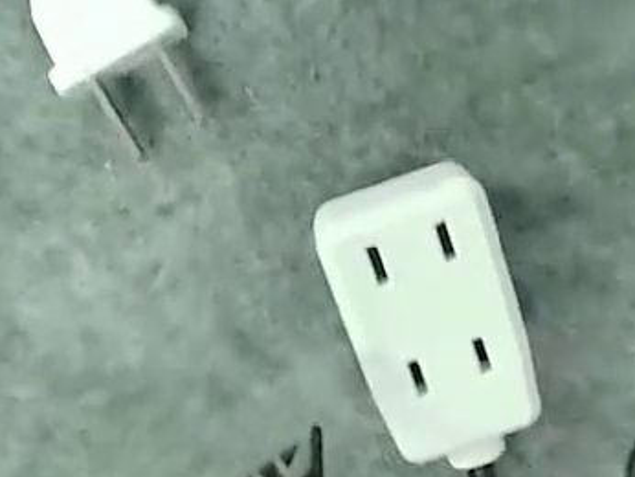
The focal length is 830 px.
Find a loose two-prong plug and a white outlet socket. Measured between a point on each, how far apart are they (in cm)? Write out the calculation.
Loose two-prong plug: pixel (96, 24), depth ≈ 13.9 cm
White outlet socket: pixel (424, 318), depth ≈ 14.3 cm
Gap in the image plane ≈ 7.4 cm
Depth gap = 14.3 - 13.9 = 0.4 cm
Total distance = sqrt(gap in the image plane^2 + depth gap^2) = sqrt(7.4^2 + 0.4^2) = 7.4 cm
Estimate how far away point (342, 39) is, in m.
0.154
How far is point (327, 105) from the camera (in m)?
0.156
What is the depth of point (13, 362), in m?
0.159
